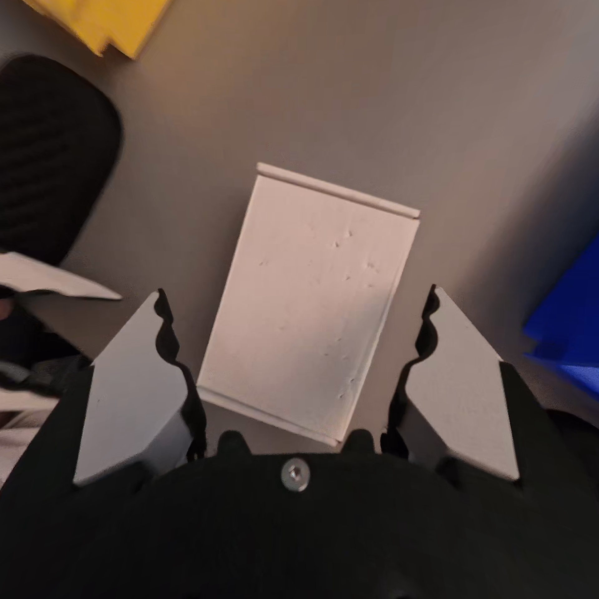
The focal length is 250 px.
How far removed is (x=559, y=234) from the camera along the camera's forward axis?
0.187m

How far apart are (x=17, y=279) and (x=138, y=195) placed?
11.0 cm

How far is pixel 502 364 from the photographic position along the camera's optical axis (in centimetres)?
7.9

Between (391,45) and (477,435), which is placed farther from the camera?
(391,45)

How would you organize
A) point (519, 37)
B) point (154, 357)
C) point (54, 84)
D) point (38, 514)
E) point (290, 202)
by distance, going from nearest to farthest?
1. point (38, 514)
2. point (154, 357)
3. point (290, 202)
4. point (519, 37)
5. point (54, 84)

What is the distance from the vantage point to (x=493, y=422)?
63 mm

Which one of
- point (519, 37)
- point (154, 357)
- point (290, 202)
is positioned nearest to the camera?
point (154, 357)

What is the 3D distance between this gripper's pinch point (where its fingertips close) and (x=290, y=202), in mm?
48

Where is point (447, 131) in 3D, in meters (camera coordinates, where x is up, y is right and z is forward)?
(0.129, 0.113, 0.192)

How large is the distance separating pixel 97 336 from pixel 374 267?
0.257 metres

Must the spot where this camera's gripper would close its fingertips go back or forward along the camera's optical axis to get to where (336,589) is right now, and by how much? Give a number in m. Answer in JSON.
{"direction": "back", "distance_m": 0.116}

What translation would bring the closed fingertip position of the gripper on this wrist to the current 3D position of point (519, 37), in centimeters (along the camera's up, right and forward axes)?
(17.7, 16.1, 2.9)

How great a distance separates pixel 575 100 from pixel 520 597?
288 millimetres

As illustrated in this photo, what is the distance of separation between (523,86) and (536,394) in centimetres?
23.1

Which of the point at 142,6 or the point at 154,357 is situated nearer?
the point at 154,357

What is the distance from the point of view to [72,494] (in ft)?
0.167

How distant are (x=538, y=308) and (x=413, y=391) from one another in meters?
0.191

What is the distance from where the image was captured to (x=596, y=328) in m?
0.136

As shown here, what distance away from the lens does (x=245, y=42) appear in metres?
0.206

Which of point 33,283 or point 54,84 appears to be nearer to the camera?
point 33,283

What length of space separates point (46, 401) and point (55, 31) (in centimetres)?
31.7

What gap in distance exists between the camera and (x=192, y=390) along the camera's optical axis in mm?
73

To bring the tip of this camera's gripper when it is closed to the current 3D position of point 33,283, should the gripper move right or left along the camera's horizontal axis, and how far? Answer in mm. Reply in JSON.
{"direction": "left", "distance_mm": 168}

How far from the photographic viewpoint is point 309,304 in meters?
0.159

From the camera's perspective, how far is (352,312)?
156 mm

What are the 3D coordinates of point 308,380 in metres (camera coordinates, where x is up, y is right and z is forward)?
(-0.052, 0.006, 0.162)

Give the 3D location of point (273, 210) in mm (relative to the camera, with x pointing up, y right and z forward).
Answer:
(56, -16, 159)
